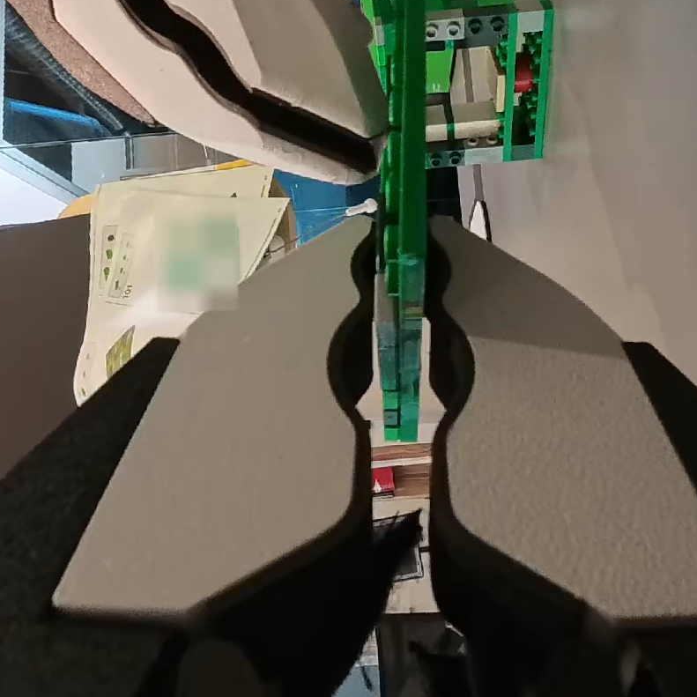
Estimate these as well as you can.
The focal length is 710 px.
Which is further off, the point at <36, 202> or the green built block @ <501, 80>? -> point at <36, 202>
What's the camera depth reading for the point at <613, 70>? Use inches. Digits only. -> 7
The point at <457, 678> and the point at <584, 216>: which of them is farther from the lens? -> point at <457, 678>
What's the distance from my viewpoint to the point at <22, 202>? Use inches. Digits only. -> 136
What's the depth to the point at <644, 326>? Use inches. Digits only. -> 7
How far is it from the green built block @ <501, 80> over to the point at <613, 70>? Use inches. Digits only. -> 3
